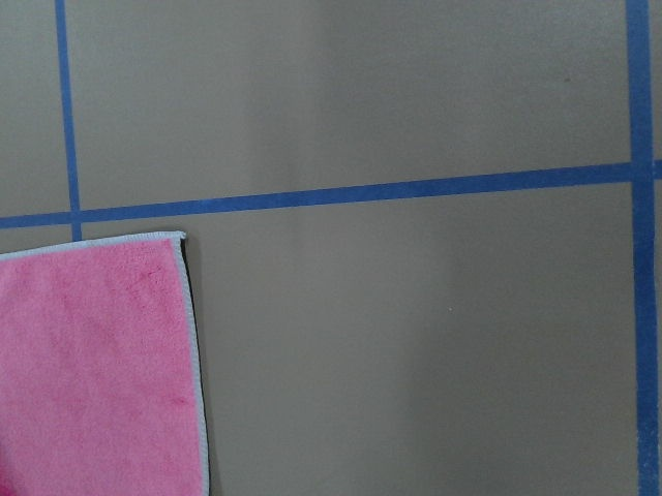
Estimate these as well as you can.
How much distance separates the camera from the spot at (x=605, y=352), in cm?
approx. 26 cm
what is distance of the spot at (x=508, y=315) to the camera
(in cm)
approx. 28 cm
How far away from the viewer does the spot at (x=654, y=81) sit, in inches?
approx. 10 in
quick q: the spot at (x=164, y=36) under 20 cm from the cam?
no
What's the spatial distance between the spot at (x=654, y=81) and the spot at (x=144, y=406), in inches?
approx. 15 in
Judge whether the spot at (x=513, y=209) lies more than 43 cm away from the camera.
no
